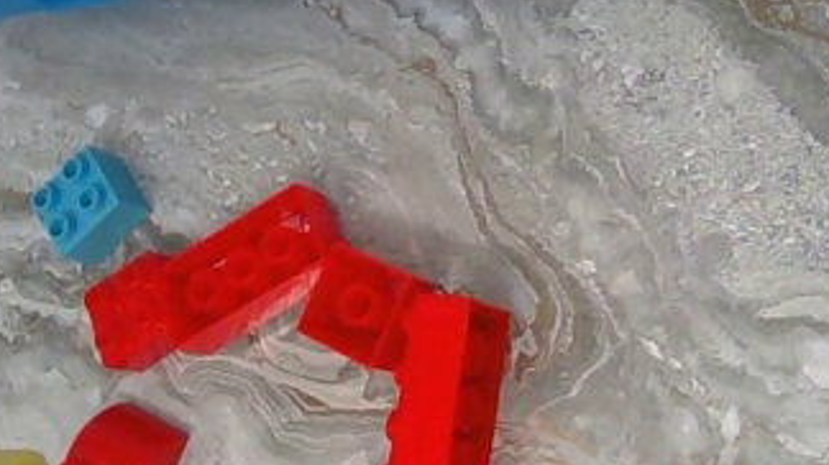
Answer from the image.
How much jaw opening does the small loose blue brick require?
39 mm.
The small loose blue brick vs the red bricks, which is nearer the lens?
The red bricks.
